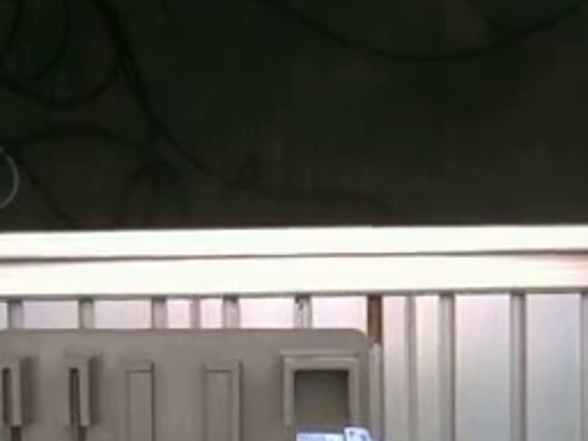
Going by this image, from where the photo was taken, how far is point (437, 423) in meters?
0.499

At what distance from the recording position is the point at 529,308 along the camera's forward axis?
504 millimetres

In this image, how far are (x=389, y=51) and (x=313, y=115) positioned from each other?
0.479 ft

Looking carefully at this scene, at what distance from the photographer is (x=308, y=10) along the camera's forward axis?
1365mm

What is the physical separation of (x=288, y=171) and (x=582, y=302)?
0.870 m

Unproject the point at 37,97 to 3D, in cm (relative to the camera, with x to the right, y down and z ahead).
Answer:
(-37.5, -17.8, 135.7)

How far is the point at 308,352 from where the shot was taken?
1.583 feet

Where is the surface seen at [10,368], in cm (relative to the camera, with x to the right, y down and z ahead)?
(-14.8, 7.7, 46.9)

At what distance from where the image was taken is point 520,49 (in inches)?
53.85

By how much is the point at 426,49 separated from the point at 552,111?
0.208 meters

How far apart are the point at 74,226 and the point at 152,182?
0.431 ft

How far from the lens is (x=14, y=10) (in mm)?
1367

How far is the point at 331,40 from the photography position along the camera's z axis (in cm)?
136.4

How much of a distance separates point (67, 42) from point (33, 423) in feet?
3.184

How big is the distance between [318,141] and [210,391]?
899 mm

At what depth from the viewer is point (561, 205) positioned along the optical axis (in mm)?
1356

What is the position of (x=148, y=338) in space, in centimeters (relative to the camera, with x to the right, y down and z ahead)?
(-7.9, 6.5, 49.1)

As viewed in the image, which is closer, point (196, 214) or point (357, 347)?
point (357, 347)

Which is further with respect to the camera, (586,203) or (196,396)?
(586,203)

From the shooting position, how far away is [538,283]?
1.655 ft
